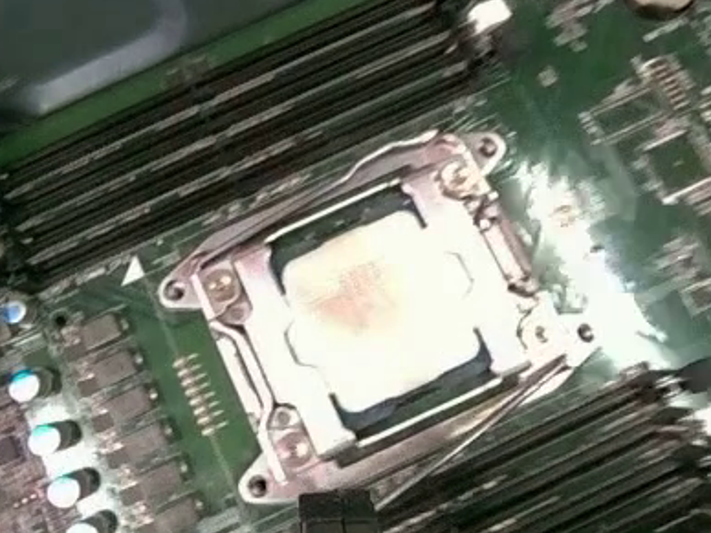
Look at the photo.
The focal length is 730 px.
How far does the cpu cover seen at (239, 306) lie from the point of view of this shot? No need to be exact. Tell me briefly. Answer: The cpu cover seen at (239, 306) has a depth from the camera of 19 centimetres.
In this picture, how far from the camera is the thin metal locking lever seen at (499, 409)? No need to be exact. Tell me briefly. Answer: From the lens, the thin metal locking lever seen at (499, 409) is about 19 centimetres away.
Would the point at (601, 378) be more than 13 centimetres from the camera in this shot? Answer: yes
Need depth of the point at (548, 143) from the camera. No need to be exact. Tell me briefly. Answer: The camera sees the point at (548, 143) at a depth of 20 centimetres.
Checking: how far is the point at (28, 348) from my camera right now? No need to be exact. Tell me briefly. Answer: The camera sees the point at (28, 348) at a depth of 19 centimetres.
Estimate depth: the point at (19, 248). No need to be exact. Tell me briefly. Answer: The point at (19, 248) appears at a camera distance of 19 centimetres.
What distance is the point at (65, 235) from the camera at? No need to be exact. Tell me briefly. Answer: The point at (65, 235) appears at a camera distance of 19 centimetres.
From this vantage point, how far off is the point at (462, 156)? No need to be exact. Tell me briefly. Answer: The point at (462, 156) sits 20 centimetres from the camera.
